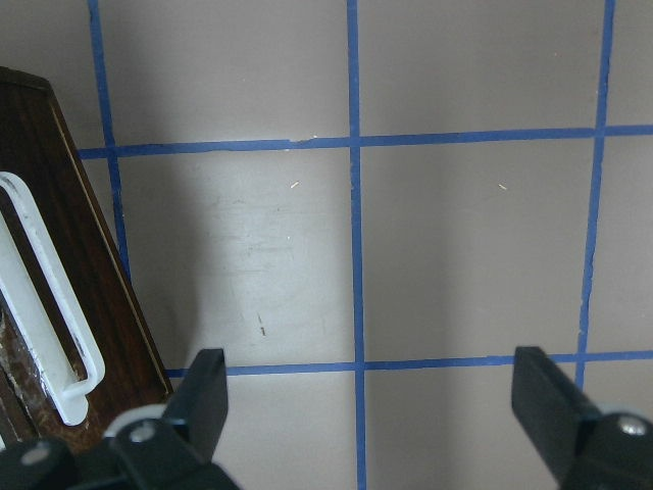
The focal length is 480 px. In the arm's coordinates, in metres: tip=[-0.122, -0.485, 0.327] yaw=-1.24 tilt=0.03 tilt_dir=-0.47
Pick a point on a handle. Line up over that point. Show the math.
Handle: at (68, 392)
Spot straight below the gripper: (346, 222)
Error right in the picture ≈ -0.200 m
Error up in the picture ≈ -0.095 m
Picture right, in the arm's axes = (cos(yaw), sin(yaw)) = (cos(-1.24), sin(-1.24)) = (0.325, -0.946)
Picture up, in the arm's axes = (-sin(yaw), cos(yaw)) = (0.946, 0.325)
Move = error right × picture right + error up × picture up = -0.200 × (0.325, -0.946) + (-0.095) × (0.946, 0.325) = (-0.155, 0.158) m
Goal = tip + move = (-0.122, -0.485) + (-0.155, 0.158) = (-0.277, -0.327) m
Length of the move = √((-0.155)² + 0.158²) = 0.221 m
Lined up to begin with (within 0.02 m)? 0.221 ≥ 0.02, so no
